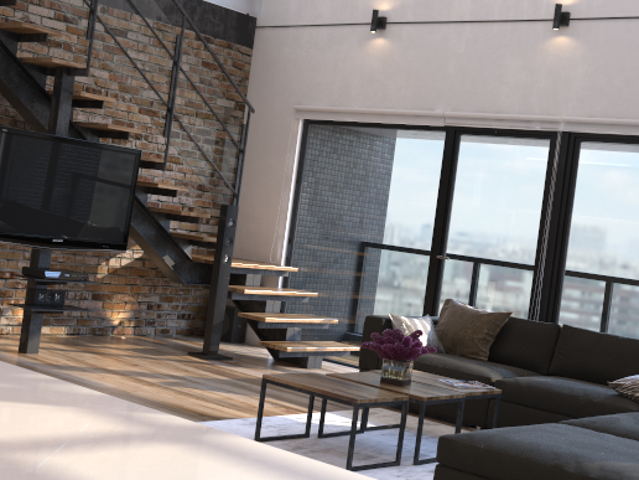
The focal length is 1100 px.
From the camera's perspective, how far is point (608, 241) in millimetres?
7739

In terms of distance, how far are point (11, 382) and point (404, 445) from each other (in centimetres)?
373

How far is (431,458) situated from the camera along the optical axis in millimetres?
5723

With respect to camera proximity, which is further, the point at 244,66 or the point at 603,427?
the point at 244,66

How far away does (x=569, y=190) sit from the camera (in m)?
7.95

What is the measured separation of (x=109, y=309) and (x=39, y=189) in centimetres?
199

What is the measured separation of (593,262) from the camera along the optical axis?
7.80 meters

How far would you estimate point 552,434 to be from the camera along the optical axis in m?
4.78

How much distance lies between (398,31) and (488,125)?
1241 millimetres

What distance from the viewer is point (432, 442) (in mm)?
6269

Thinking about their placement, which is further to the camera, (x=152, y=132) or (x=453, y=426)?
(x=152, y=132)

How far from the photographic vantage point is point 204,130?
8.48 metres

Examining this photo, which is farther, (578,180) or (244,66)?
(244,66)

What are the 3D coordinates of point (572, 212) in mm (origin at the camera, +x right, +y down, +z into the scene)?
(1847, -199, 7942)

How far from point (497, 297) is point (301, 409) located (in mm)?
2168

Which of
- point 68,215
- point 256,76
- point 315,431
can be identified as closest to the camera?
point 315,431

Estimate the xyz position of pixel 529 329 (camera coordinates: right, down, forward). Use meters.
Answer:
(1.44, 0.61, 7.48)

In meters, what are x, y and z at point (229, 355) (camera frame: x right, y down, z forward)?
(-0.72, 0.93, 8.95)

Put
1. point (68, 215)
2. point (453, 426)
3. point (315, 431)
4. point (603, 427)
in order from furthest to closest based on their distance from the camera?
point (68, 215) > point (453, 426) > point (315, 431) > point (603, 427)

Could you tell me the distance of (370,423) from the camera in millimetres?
6617

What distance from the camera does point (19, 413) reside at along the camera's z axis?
2.28 meters

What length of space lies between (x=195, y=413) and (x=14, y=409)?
403cm

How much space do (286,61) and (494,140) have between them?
2311 millimetres
